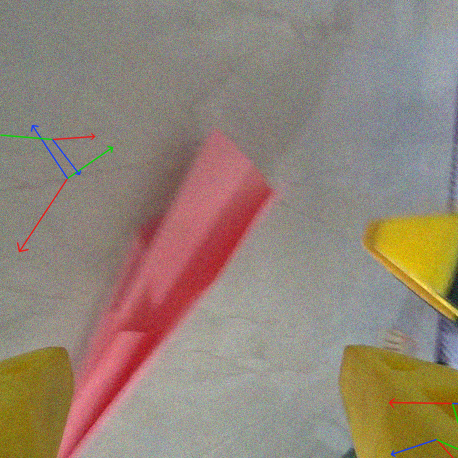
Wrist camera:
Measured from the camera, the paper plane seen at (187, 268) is 22 cm away.
